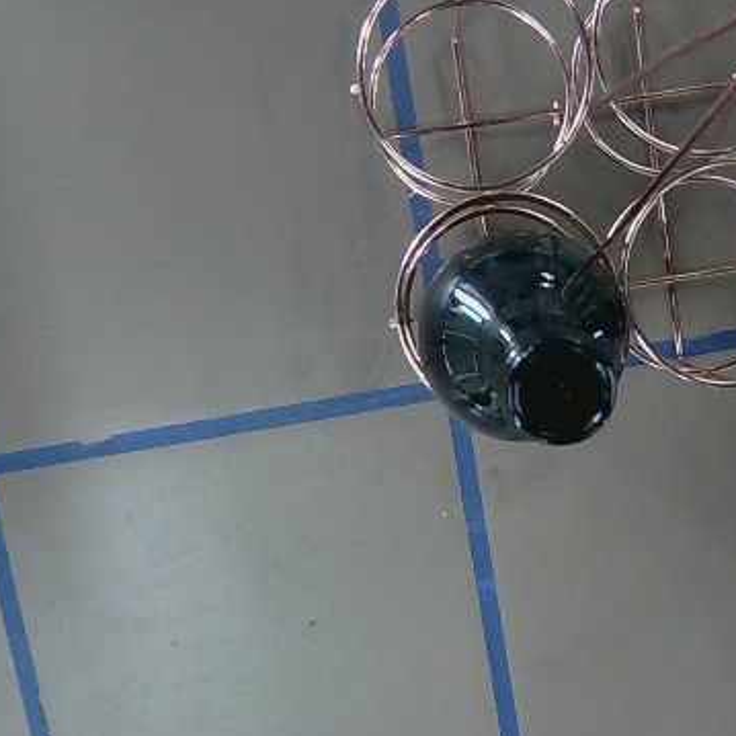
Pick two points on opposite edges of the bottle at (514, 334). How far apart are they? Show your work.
True span ≈ 6.9 cm
Edge pixels: (418, 323), (625, 348)
Span in pixels = √((625 - 418)² + (348 - 323)²) = 209 px
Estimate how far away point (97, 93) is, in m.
0.454
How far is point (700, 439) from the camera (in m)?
0.479
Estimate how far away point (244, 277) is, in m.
0.466
